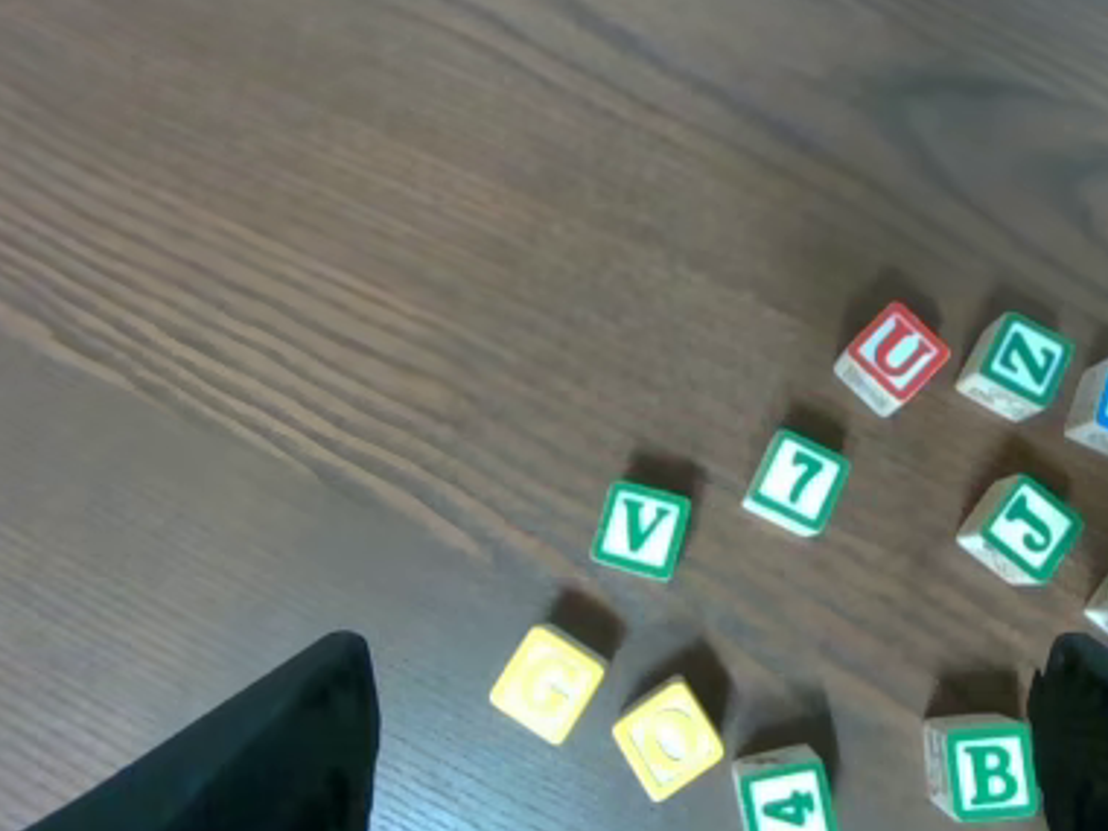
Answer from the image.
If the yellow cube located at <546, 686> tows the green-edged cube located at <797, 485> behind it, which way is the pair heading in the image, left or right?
left
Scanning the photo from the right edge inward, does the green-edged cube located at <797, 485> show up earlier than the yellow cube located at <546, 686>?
yes
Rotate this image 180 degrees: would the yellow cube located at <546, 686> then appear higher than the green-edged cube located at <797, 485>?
yes
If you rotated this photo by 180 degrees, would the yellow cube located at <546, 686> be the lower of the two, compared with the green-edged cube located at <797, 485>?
no
